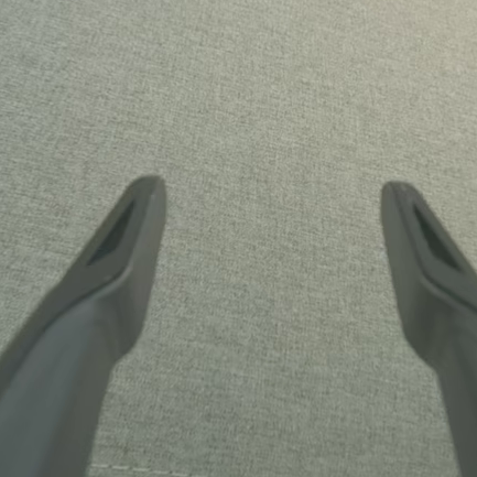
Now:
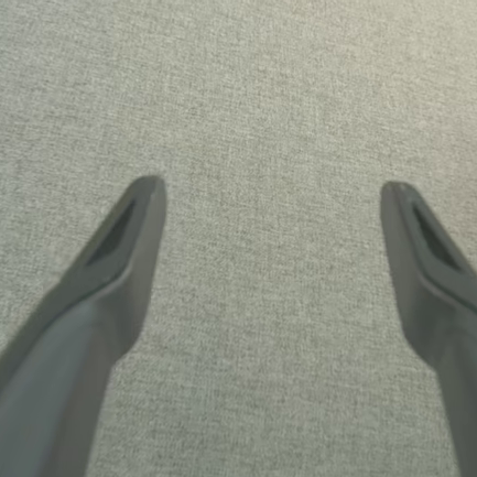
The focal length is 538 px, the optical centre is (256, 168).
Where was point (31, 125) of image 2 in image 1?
[95, 129]
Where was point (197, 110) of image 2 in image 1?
[246, 119]
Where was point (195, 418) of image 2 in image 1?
[246, 404]
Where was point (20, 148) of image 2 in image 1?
[86, 150]
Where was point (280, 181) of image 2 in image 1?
[324, 187]
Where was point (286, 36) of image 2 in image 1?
[328, 50]
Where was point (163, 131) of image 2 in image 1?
[215, 138]
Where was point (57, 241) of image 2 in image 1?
hidden
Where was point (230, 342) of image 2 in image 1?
[279, 335]
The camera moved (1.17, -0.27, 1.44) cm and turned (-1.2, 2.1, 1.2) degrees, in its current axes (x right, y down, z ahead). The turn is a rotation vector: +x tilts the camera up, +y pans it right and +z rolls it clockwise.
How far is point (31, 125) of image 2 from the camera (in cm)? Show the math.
Match in image 1: (95, 129)
Lens distortion: small
Corrected for the turn = (95, 129) rotated by (1.2, -2.1, -1.2) degrees = (72, 121)
Disparity in x = 72 - 31 = 41 px
Pixels from centre = 72 - 256 = -184 px
Depth = (focal length × move right - pixels from centre × move ahead) / disparity = (538 × 1.17 - (-184) × 1.44) / 41 = (629.46 - (-264.96)) / 41 = 894.42 / 41 = 21.8 cm
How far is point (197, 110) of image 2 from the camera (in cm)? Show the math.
Match in image 1: (246, 119)
Lens distortion: small
Corrected for the turn = (246, 119) rotated by (1.2, -2.1, -1.2) degrees = (225, 108)
Disparity in x = 225 - 197 = 28 px
Pixels from centre = 225 - 256 = -31 px
Depth = (focal length × move right - pixels from centre × move ahead) / disparity = (538 × 1.17 - (-31) × 1.44) / 28 = (629.46 - (-44.64)) / 28 = 674.1 / 28 = 24.1 cm
